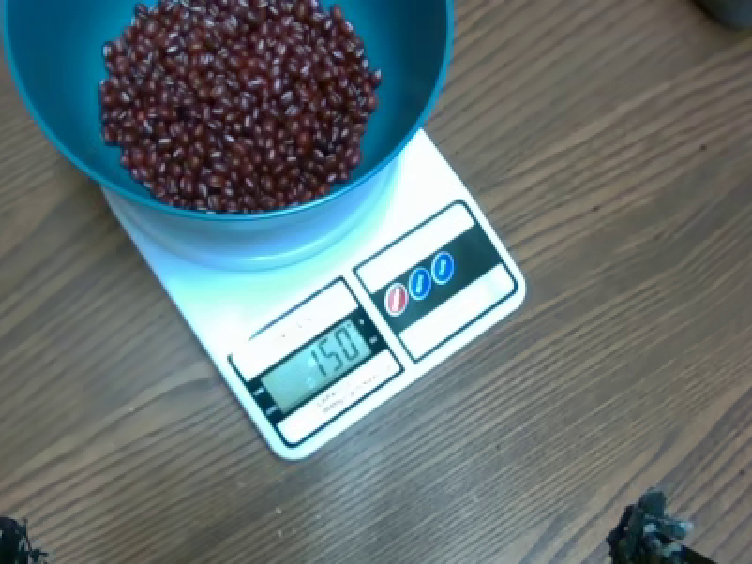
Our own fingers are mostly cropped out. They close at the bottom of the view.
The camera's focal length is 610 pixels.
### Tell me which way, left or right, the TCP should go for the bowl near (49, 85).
left

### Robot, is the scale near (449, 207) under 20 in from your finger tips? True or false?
true

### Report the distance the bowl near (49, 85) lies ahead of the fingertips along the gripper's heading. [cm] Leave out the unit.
18.3

